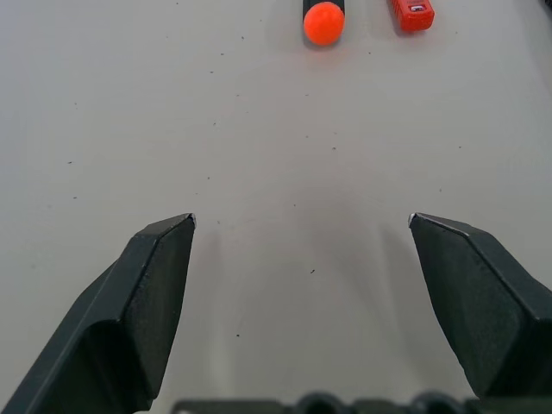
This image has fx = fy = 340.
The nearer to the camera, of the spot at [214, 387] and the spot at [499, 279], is the spot at [499, 279].
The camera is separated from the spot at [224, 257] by fourteen centimetres.
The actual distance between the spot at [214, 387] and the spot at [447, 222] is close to nine centimetres.
